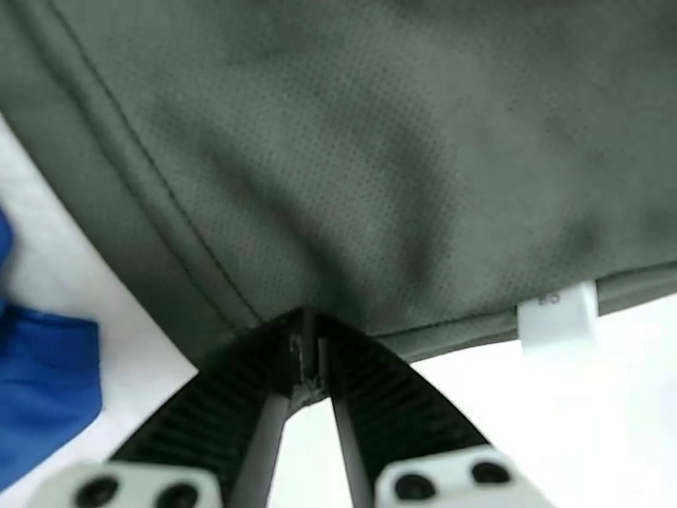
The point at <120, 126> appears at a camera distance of 118 mm.
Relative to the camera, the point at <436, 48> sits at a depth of 118 mm.
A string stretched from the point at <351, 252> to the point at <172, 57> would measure 66 mm.
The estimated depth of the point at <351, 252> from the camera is 135 mm.
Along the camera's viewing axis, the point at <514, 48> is 123 mm out.
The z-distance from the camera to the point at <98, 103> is 116 mm.
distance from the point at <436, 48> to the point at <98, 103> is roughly 83 mm
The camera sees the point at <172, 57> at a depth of 112 mm.
